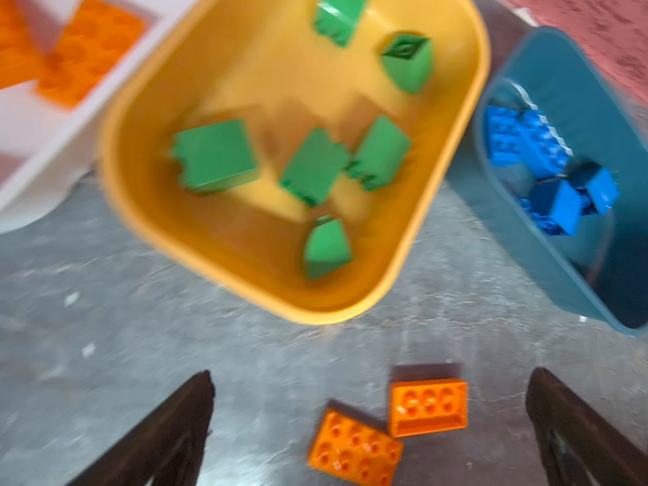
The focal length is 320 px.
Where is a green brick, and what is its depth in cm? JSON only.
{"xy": [340, 8], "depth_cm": 24.1}
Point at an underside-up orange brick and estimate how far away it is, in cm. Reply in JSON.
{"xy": [104, 29], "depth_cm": 18.5}
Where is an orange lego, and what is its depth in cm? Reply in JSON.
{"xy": [353, 451], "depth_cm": 22.2}
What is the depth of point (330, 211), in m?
0.244
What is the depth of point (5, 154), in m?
0.178
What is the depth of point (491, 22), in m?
0.339
